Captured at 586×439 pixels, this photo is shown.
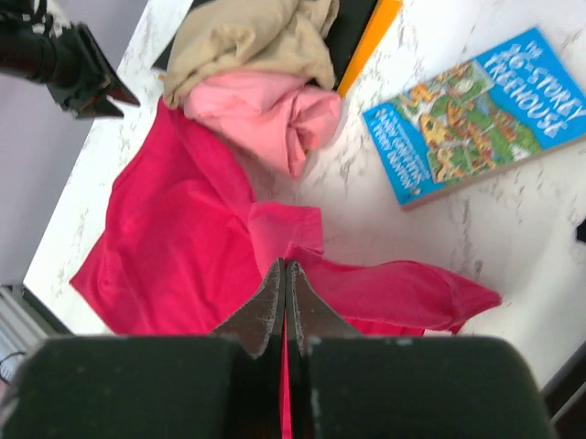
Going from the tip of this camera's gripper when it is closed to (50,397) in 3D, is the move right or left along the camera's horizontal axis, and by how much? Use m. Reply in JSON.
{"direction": "left", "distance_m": 0.019}

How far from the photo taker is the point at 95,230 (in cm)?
63.1

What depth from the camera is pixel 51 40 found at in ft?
1.38

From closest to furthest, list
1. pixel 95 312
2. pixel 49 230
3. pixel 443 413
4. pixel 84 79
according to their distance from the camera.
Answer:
pixel 443 413 < pixel 84 79 < pixel 95 312 < pixel 49 230

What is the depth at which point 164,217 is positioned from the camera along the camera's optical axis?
0.56 metres

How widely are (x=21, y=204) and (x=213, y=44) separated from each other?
1.751 feet

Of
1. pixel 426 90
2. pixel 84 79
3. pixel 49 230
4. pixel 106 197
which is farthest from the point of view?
pixel 49 230

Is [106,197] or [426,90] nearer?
[426,90]

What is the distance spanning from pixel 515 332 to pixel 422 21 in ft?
1.24

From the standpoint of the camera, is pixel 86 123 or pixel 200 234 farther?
pixel 86 123

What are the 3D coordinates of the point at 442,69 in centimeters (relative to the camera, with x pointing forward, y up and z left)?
(42.5, 18.2, -18.1)

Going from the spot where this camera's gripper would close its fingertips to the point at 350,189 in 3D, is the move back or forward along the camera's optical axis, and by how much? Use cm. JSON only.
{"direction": "forward", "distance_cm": 30.0}

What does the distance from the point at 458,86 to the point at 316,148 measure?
0.18 m

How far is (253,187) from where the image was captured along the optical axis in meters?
0.51

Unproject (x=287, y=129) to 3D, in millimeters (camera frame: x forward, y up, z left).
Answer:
(445, 113, 5)

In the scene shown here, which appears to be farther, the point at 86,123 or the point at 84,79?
the point at 86,123

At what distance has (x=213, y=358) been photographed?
3.3 centimetres

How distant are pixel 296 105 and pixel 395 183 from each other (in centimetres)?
15.2

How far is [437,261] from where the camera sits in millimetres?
394

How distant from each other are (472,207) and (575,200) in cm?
9.2

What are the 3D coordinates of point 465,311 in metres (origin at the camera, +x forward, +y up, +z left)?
(0.343, -0.088, -0.168)

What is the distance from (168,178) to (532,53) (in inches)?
19.88

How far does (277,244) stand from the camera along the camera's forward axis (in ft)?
0.65

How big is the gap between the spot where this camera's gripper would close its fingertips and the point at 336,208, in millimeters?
311

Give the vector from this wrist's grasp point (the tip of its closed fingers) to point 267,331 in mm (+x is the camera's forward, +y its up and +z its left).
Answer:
(-69, -4, 3)

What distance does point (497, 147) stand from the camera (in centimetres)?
36.2

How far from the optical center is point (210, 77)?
46.7cm
